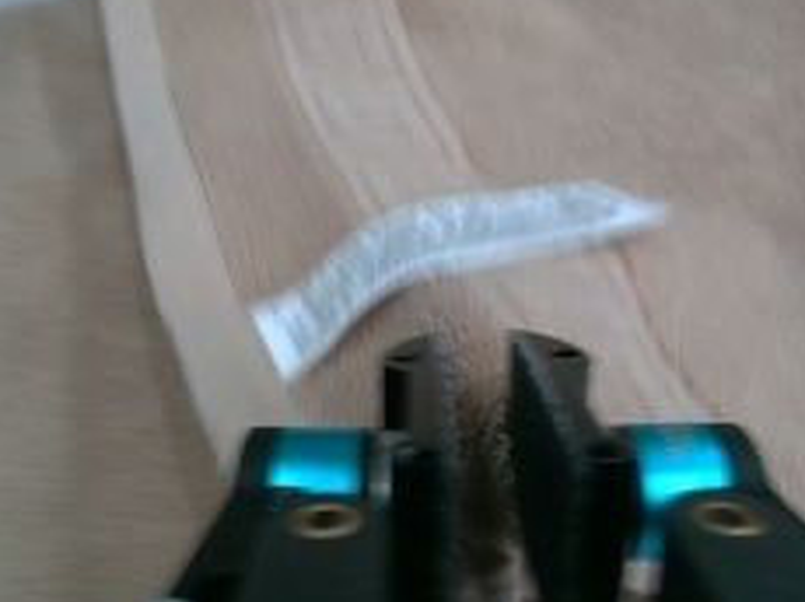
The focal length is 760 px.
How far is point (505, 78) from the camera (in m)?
0.206
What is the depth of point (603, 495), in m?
0.077
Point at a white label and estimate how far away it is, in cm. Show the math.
Position in the image: (453, 236)
Edge pixels: (261, 328), (604, 186)
Size in pixels = sqrt((604 - 261)^2 + (328 - 186)^2) = 371 px
Actual size: about 8.9 cm
Depth = focal length * actual size / size in pixels = 760 * 8.9 / 371 = 18.2 cm
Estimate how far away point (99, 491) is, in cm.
17.1
